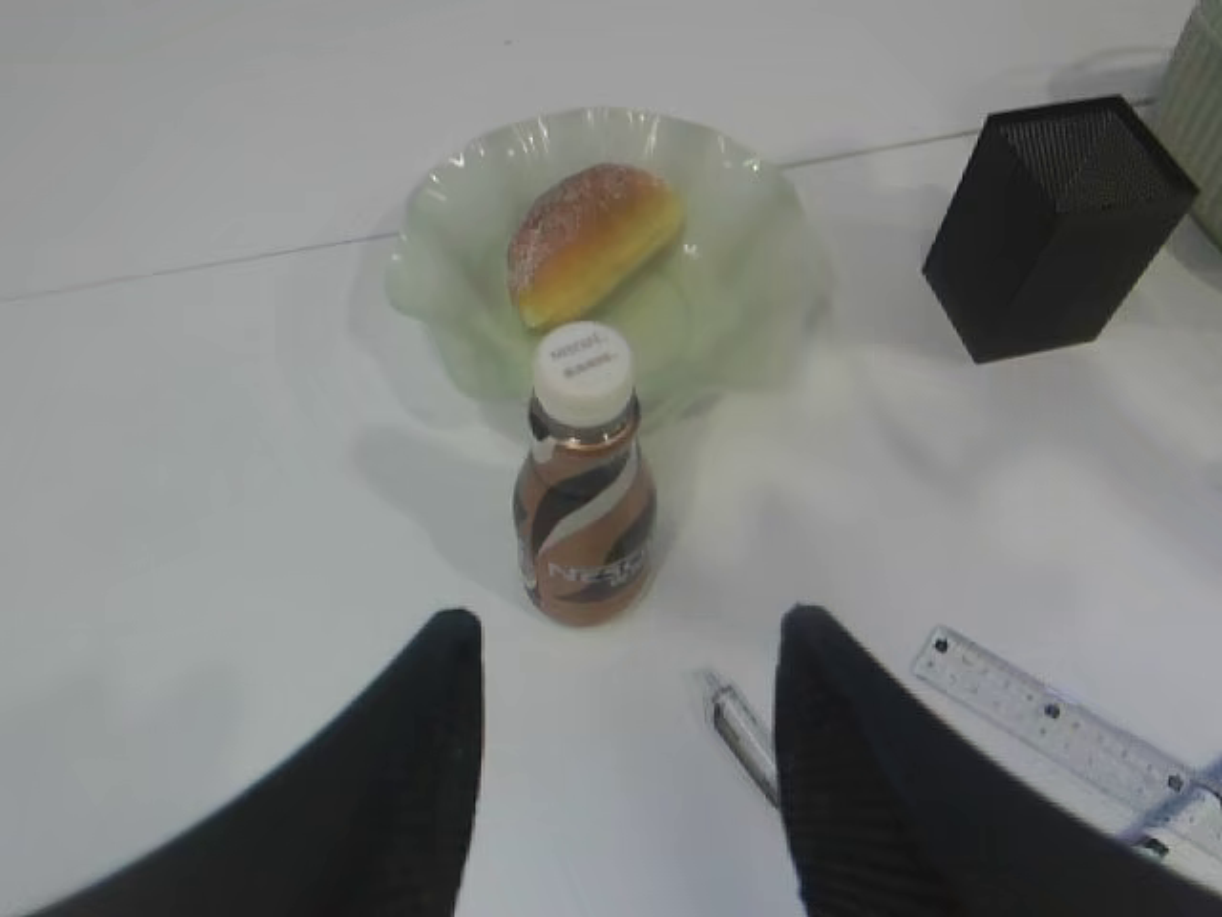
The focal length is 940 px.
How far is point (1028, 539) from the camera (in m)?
0.446
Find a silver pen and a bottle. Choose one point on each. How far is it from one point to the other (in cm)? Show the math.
Silver pen: pixel (732, 717), depth ≈ 38.8 cm
Bottle: pixel (583, 495), depth ≈ 32.8 cm
Gap across the image ≈ 11.3 cm
Depth gap = 38.8 − 32.8 = 6.0 cm
Total distance = √(gap across the image² + depth gap²) = √(11.3² + 6.0²) = 12.8 cm
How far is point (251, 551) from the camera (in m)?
0.434
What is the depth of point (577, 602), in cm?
38.6
